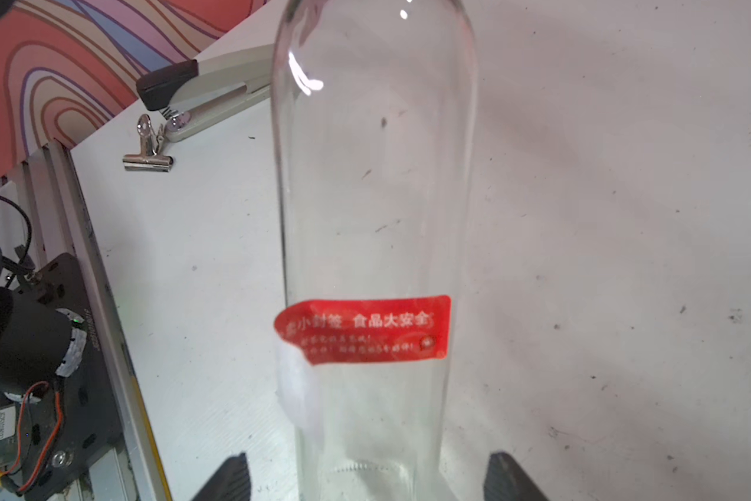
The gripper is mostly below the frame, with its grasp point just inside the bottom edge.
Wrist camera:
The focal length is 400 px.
- Advance the TCP 2 in along its approach direction: would it remain short of the label at 2,419?
A) No B) Yes
- B)
- Would the gripper have to move left or right to meet the label at 2,419?
A) right B) left
- B)
